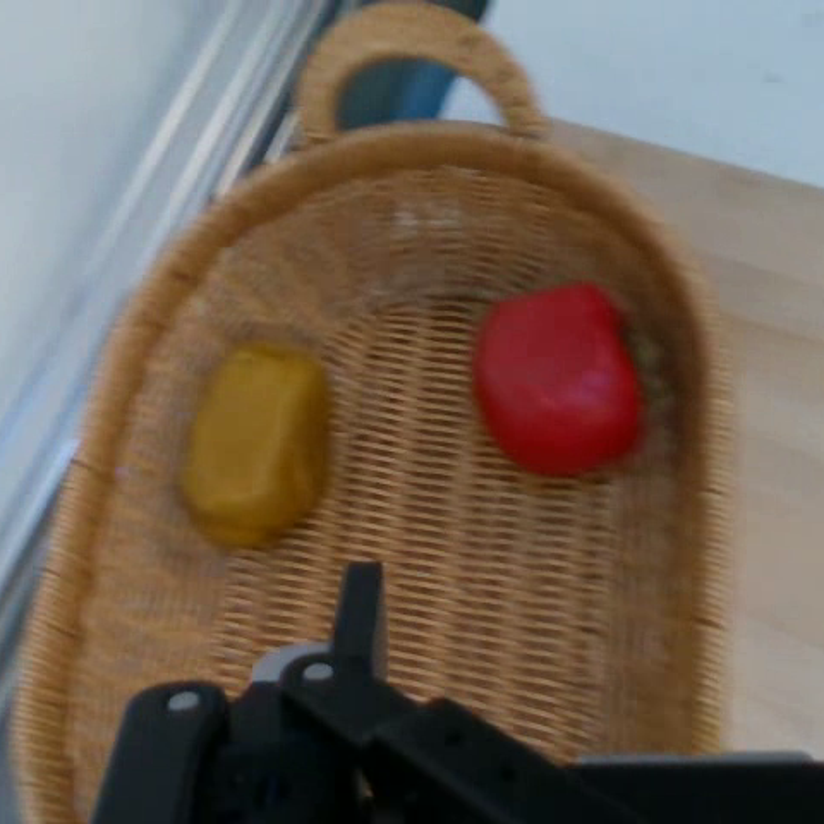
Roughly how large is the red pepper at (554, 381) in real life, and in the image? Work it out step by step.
True span ≈ 7.2 cm
Edges: (527, 295), (583, 470)
Span in pixels = √((583 - 527)² + (470 - 295)²) = 184 px
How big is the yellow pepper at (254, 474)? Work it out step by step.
True span ≈ 8.7 cm
Edges: (239, 543), (282, 346)
Span in pixels = √((282 - 239)² + (543 - 346)²) = 202 px
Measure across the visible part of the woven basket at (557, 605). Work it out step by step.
True span ≈ 26.5 cm
Edges: (85, 429), (723, 357)
Span in pixels = √((723 - 85)² + (429 - 357)²) = 642 px
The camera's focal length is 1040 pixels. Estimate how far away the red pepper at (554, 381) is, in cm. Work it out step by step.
Depth = focal length × true span / span in pixels = 1040 × 7.2 / 184 = 40.7 cm
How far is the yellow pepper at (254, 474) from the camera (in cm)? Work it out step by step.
Depth = focal length × true span / span in pixels = 1040 × 8.7 / 202 = 44.8 cm
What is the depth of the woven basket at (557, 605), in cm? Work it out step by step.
Depth = focal length × true span / span in pixels = 1040 × 26.5 / 642 = 42.9 cm
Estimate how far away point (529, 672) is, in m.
0.419
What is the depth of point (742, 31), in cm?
50.1
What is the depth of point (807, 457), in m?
0.419
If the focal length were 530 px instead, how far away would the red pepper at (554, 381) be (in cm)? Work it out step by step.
Depth = focal length × true span / span in pixels = 530 × 7.2 / 184 = 20.7 cm
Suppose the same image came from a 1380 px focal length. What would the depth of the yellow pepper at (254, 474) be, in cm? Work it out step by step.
Depth = focal length × true span / span in pixels = 1380 × 8.7 / 202 = 59.4 cm
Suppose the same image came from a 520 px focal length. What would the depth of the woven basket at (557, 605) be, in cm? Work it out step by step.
Depth = focal length × true span / span in pixels = 520 × 26.5 / 642 = 21.5 cm
